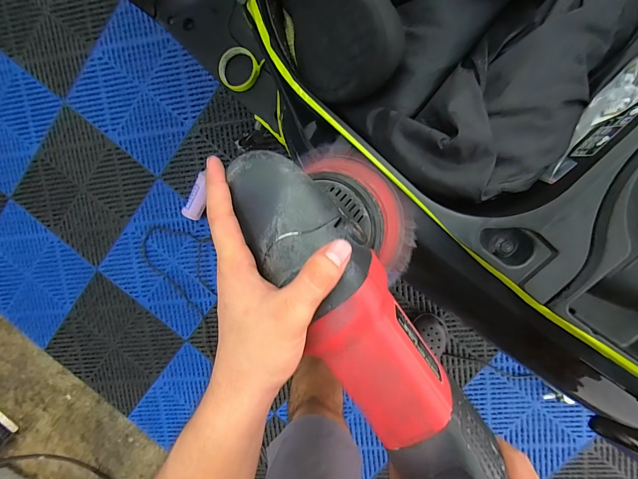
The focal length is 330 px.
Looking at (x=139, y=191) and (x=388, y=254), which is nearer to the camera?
(x=388, y=254)

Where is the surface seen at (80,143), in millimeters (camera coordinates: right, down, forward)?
(-781, -314, 1074)

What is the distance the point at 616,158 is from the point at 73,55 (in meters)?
1.36

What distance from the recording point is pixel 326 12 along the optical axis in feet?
1.00

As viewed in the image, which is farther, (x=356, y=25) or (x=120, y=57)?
(x=120, y=57)

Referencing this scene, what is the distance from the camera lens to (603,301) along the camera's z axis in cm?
31.1

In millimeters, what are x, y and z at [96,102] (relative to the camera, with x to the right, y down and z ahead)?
(-706, -435, 1038)

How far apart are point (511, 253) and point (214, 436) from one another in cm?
28.4

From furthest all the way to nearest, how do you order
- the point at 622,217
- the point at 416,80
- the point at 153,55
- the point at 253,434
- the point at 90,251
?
the point at 90,251
the point at 153,55
the point at 416,80
the point at 622,217
the point at 253,434

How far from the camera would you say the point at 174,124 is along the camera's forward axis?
102.3cm

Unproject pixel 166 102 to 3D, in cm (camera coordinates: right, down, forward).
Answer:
(-47.4, -42.6, 101.6)

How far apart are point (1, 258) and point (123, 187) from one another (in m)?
0.52

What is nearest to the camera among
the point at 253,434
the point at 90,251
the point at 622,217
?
the point at 253,434

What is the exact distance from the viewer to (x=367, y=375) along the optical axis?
0.719 feet

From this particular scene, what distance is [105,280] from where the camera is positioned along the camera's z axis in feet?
3.61

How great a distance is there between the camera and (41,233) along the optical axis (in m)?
1.11

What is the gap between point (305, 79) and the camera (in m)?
0.35

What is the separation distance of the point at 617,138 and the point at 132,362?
134.1 cm

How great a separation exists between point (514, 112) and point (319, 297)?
9.07 inches

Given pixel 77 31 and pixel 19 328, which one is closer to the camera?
pixel 77 31

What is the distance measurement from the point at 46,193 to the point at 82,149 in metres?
0.20

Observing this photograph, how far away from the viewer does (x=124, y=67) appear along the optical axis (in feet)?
3.32

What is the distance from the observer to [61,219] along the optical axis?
1095 millimetres
